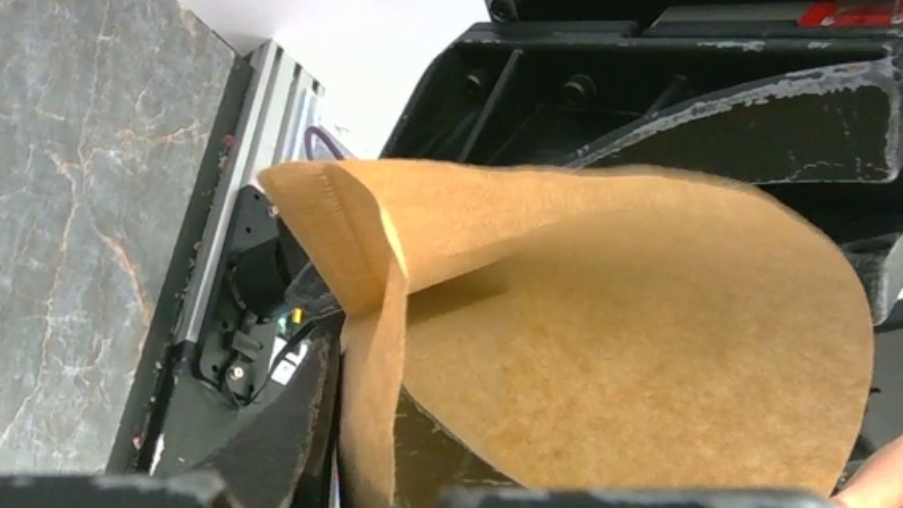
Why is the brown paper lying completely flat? It isn't completely flat; the brown paper is folded over along one side.
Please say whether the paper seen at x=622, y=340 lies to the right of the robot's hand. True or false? true
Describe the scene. A piece of brown paper with a rounded edge and a folded side fills much of the view. Around it are worn black parts, a metal rail and some wires, with a marbled surface on the left. A bit of skin, likely a person's hand, shows at the lower right edge.
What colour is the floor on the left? Grey with lighter and brownish veins
